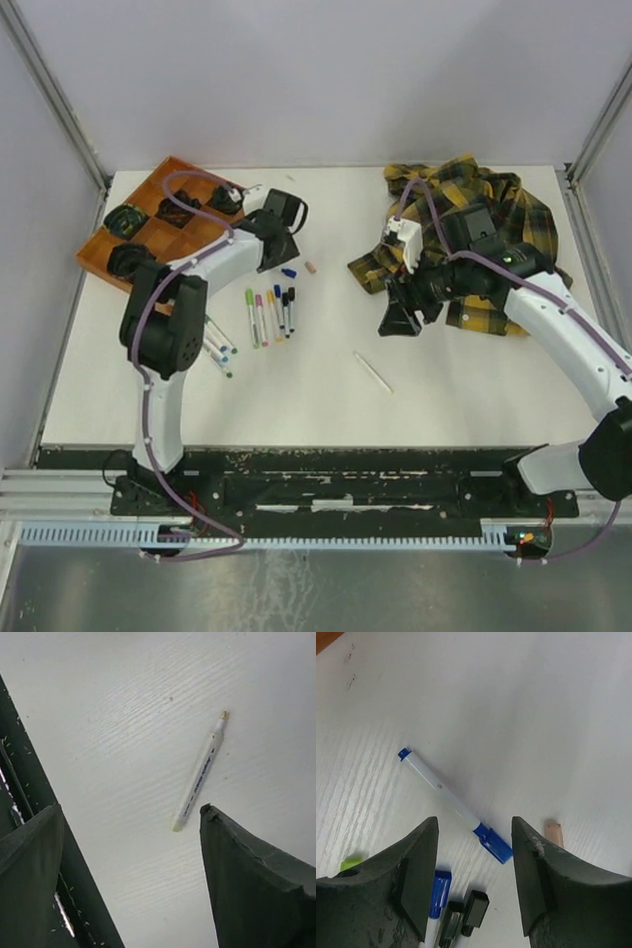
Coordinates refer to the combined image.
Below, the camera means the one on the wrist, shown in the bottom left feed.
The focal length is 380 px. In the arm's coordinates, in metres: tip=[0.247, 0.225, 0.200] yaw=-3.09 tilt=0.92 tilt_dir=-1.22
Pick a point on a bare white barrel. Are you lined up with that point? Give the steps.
Bare white barrel: pixel (200, 772)
Going straight down, the gripper lands at: (211, 782)
Gap right in the image ~ -0.008 m
Gap up in the image ~ 0.009 m
Image right, in the arm's axes = (cos(yaw), sin(yaw)) = (cos(-3.09), sin(-3.09)) = (-0.999, -0.052)
Image up, in the arm's axes = (-sin(yaw), cos(yaw)) = (0.052, -0.999)
Move = gap right * image right + gap up * image up = -0.008 * (-0.999, -0.052) + 0.009 * (0.052, -0.999) = (0.008, -0.009) m
Goal = tip + move = (0.247, 0.225) + (0.008, -0.009) = (0.255, 0.216) m
Distance to move = sqrt(0.008**2 + (-0.009)**2) = 0.012 m
Lined up (within 0.02 m)? 0.012 < 0.02, so yes
